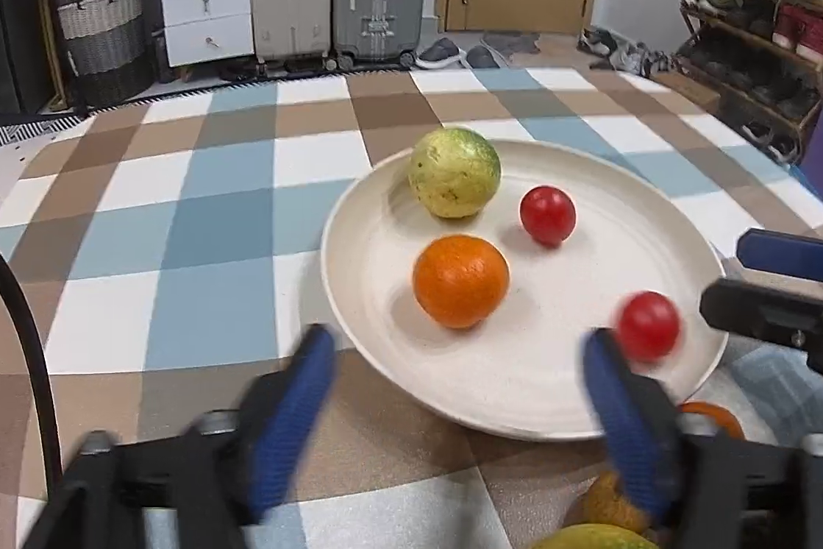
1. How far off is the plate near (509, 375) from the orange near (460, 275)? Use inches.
about 1.8 in
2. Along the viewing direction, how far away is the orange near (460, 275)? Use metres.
about 0.176 m
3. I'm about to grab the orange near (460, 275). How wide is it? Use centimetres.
about 3.8 cm
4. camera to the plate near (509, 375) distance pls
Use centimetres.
about 17.6 cm
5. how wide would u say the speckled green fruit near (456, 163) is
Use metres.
about 0.048 m
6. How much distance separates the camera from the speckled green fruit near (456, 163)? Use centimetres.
about 22.6 cm
